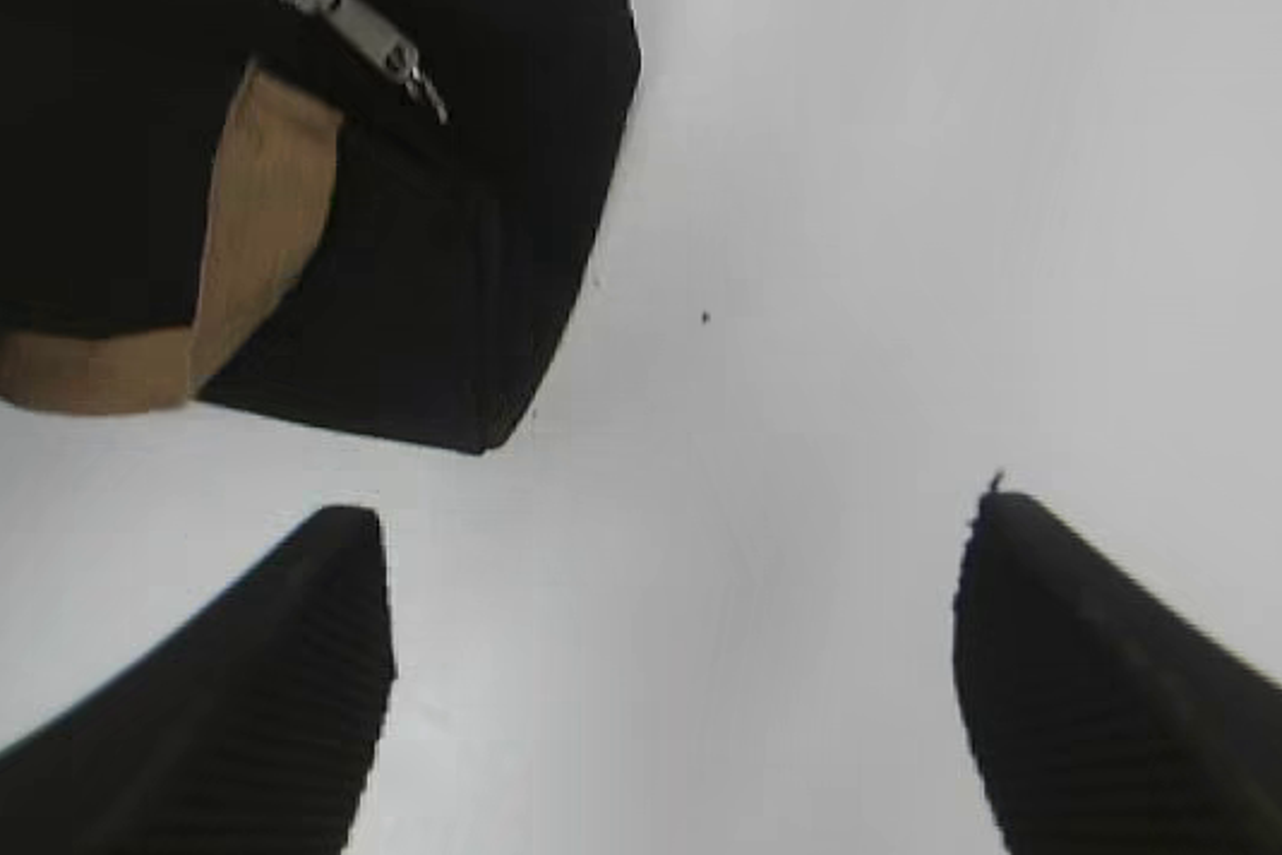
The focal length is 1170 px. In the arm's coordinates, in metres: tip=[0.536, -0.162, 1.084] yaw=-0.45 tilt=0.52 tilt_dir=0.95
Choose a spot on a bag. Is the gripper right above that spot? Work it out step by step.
Bag: pixel (279, 130)
Where the gripper would land: (581, 495)
Error right in the picture ≈ -0.070 m
Error up in the picture ≈ 0.084 m
Picture right, in the arm's axes = (cos(yaw), sin(yaw)) = (cos(-0.45), sin(-0.45)) = (0.900, -0.435)
Picture up, in the arm's axes = (-sin(yaw), cos(yaw)) = (0.435, 0.900)
Move = error right · picture right + error up · picture up = -0.070 · (0.900, -0.435) + 0.084 · (0.435, 0.900) = (-0.026, 0.106) m
New position = tip + move = (0.536, -0.162) + (-0.026, 0.106) = (0.510, -0.056) m
Distance to move = √((-0.026)² + 0.106²) = 0.109 m
Lined up (within 0.02 m)? 0.109 ≥ 0.02, so no
